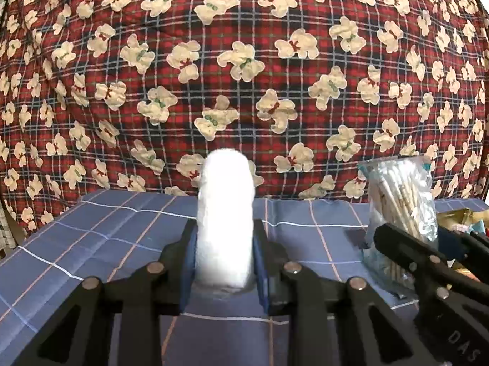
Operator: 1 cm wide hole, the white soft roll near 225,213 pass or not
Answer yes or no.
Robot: No
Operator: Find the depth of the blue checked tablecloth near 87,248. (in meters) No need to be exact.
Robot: 0.25 m
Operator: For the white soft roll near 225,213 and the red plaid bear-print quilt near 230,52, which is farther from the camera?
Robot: The red plaid bear-print quilt
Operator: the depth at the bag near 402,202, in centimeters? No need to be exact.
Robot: 10 cm
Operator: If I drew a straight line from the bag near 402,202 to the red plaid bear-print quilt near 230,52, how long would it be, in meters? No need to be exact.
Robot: 0.33 m
